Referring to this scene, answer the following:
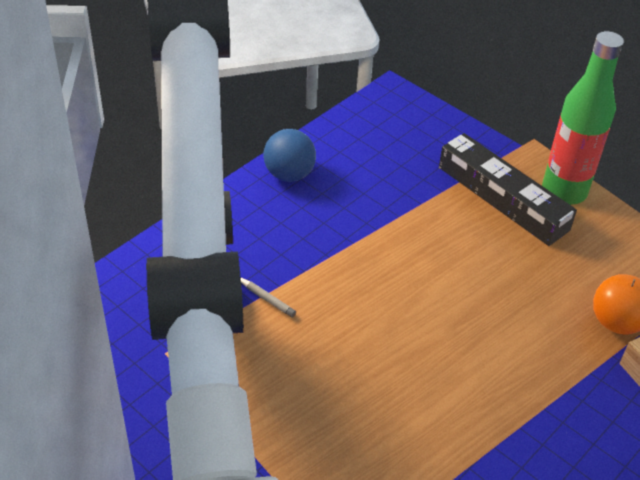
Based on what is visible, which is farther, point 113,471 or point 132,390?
point 132,390

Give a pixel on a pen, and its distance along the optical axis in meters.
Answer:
(269, 298), 1.117 meters

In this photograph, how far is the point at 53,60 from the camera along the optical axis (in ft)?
1.93

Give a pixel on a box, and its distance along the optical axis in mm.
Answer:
(507, 189), 1214 mm

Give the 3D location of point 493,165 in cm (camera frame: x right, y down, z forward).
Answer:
(21.9, -9.4, 124.4)

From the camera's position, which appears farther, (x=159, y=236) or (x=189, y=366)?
(x=159, y=236)

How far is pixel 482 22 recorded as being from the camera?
2.86m

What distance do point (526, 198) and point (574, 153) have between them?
7.9cm

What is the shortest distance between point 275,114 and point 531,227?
1.41 meters

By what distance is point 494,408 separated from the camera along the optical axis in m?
1.04

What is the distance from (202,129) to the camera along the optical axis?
0.71 meters

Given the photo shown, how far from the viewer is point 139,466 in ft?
3.19

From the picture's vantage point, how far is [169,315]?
25.42 inches

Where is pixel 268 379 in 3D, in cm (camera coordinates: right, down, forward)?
(-5.5, 14.9, 105.0)

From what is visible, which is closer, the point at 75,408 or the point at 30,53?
the point at 30,53

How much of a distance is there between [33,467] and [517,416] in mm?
605

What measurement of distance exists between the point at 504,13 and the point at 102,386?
93.48 inches

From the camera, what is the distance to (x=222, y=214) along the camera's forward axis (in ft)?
2.29

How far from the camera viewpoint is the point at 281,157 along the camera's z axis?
3.998 feet
